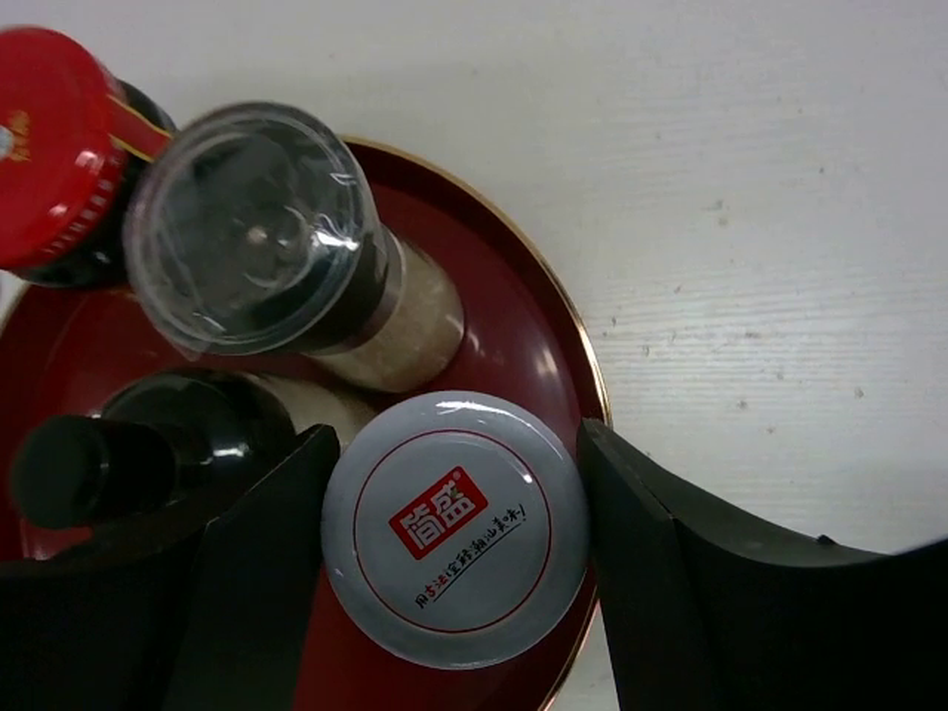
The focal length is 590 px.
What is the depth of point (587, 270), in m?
0.259
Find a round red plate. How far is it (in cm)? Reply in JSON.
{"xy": [74, 347], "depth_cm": 29.4}
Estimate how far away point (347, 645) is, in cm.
25.2
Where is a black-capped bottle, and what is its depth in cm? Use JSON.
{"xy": [182, 430], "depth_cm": 14.9}
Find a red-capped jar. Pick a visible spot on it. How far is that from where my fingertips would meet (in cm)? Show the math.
Where the fingertips would meet: at (457, 436), depth ≈ 14.9 cm
Red-capped jar: at (80, 132), depth ≈ 14.5 cm
Forward = object depth - fingertip depth = 14.5 - 14.9 = -0.4 cm
Right of the fingertips ≈ -9.5 cm
Down from the fingertips ≈ -7.7 cm
Straight-line distance = √(forward² + right² + down²) = √((-0.4)² + (-9.5)² + (-7.7)²) = 12.2 cm
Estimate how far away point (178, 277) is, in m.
0.137
